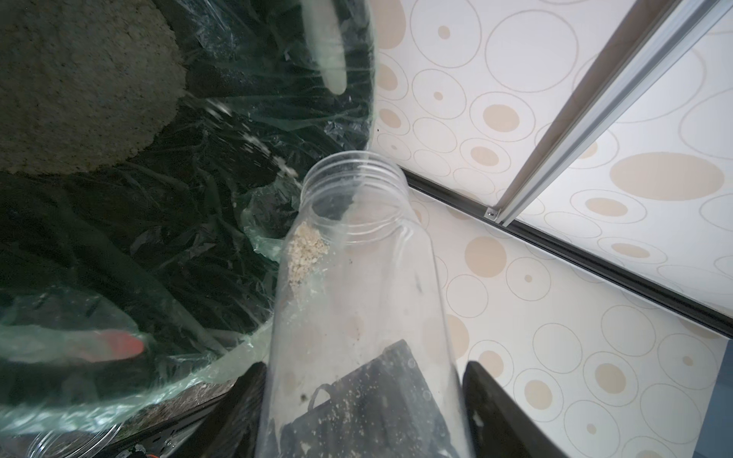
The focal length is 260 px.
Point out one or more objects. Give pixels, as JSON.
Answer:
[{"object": "jar", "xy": [365, 297]}]

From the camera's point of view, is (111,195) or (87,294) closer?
(87,294)

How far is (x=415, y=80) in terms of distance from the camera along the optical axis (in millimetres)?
455

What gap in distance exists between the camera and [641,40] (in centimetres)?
23.0

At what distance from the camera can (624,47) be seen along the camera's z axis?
0.856ft

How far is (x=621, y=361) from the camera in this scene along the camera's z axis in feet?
1.930

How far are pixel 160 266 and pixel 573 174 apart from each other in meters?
0.580

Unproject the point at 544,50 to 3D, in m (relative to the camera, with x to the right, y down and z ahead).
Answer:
(0.215, -0.200, 0.304)

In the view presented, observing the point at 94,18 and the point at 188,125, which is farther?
the point at 188,125

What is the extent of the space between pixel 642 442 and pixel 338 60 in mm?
898

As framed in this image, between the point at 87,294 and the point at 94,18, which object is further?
the point at 94,18

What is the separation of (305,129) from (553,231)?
2.250 ft

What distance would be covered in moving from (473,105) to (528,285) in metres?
0.472

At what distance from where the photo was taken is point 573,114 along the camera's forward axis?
35.1cm

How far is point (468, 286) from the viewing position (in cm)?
69.4

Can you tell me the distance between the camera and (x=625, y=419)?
0.561 metres

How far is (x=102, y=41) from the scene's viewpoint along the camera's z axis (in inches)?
7.77

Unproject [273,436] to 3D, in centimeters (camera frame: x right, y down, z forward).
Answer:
(-2.3, 5.0, 6.7)
